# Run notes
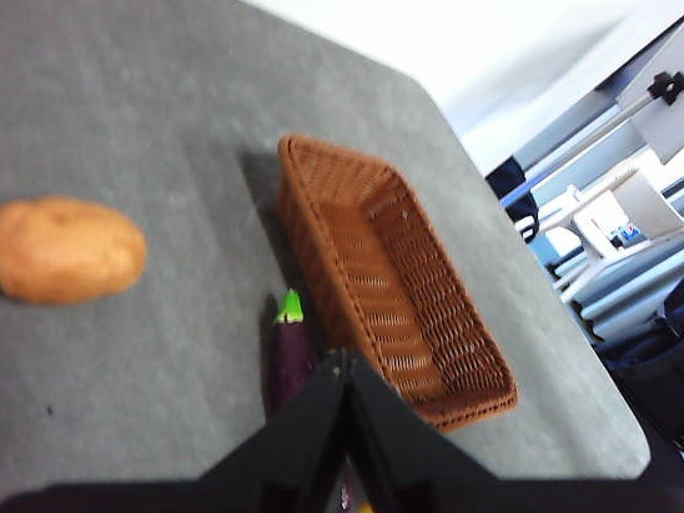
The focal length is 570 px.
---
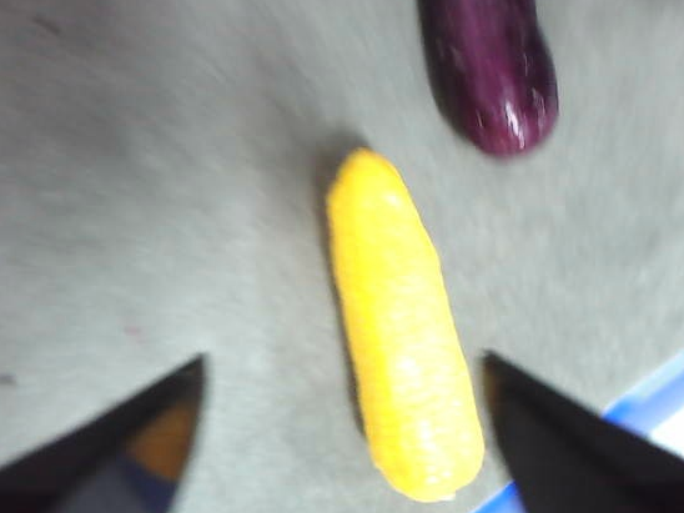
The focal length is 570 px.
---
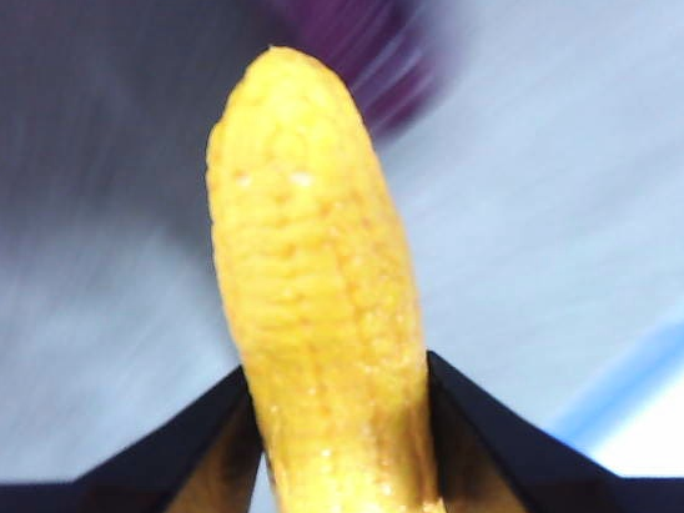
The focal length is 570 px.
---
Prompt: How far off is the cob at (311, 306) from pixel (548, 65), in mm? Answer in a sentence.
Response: That's roughly 131 mm.

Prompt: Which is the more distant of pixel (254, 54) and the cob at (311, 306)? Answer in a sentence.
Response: Pixel (254, 54) is further away.

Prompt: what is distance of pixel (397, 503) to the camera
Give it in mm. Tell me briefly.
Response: Maybe 100 mm.

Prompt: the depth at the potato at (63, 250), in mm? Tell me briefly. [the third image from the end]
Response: Close to 306 mm.

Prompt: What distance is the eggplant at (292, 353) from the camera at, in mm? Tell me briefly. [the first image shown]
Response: Maybe 413 mm.

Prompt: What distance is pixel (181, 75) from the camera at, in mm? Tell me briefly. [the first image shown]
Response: Maybe 570 mm.

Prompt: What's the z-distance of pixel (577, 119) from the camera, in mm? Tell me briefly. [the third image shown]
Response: Approximately 188 mm.

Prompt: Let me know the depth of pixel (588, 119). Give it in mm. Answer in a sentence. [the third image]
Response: It's 189 mm away.

